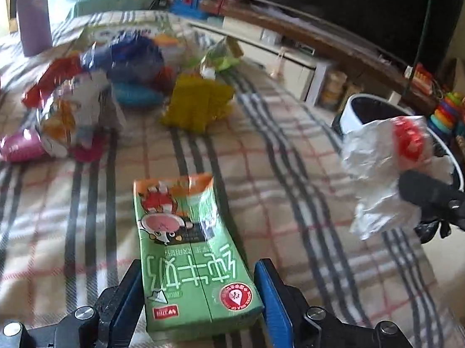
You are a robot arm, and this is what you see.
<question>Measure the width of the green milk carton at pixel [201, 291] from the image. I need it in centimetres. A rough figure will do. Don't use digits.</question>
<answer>Four centimetres.</answer>
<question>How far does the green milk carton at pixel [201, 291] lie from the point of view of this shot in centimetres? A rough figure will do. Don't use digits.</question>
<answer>Ten centimetres.</answer>
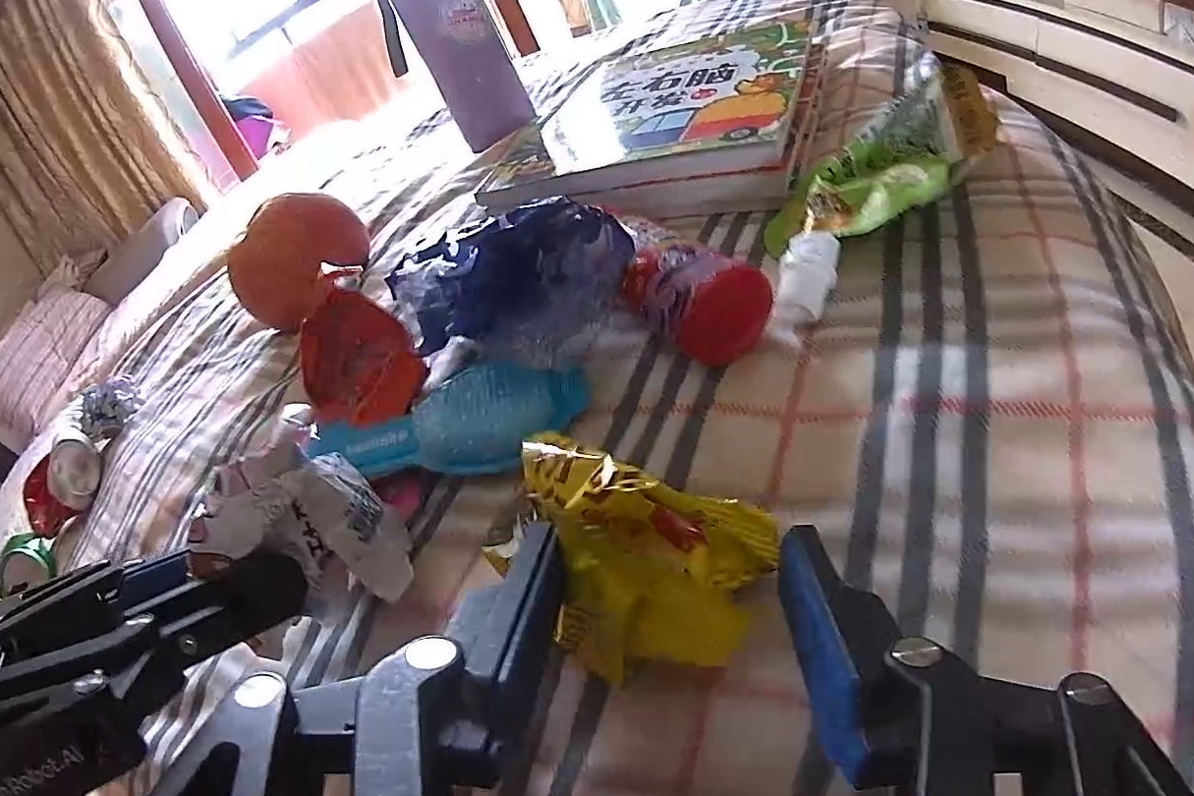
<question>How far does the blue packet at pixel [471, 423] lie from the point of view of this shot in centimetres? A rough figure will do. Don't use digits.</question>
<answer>Nineteen centimetres.</answer>
